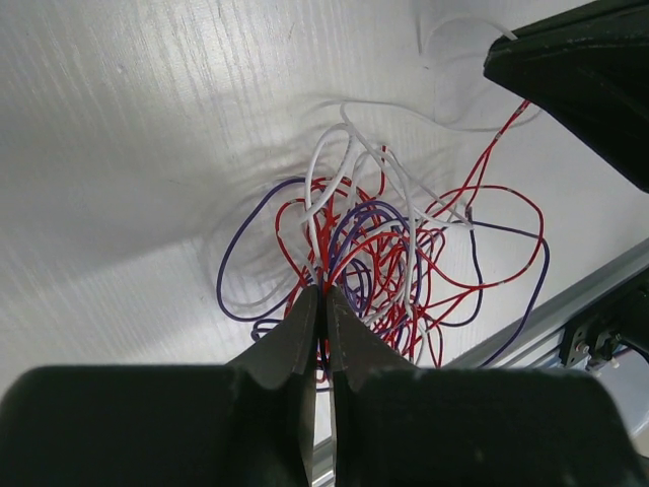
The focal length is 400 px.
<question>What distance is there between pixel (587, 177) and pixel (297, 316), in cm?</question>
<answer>Around 28.2 cm.</answer>
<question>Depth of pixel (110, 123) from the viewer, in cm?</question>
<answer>Looks like 13.4 cm.</answer>
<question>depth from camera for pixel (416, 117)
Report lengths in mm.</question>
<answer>It's about 194 mm away.</answer>
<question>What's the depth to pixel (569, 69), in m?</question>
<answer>It's about 0.137 m away.</answer>
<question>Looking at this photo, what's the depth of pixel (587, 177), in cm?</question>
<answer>It's about 29.4 cm away.</answer>
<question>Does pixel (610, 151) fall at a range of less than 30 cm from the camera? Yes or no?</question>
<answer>yes</answer>
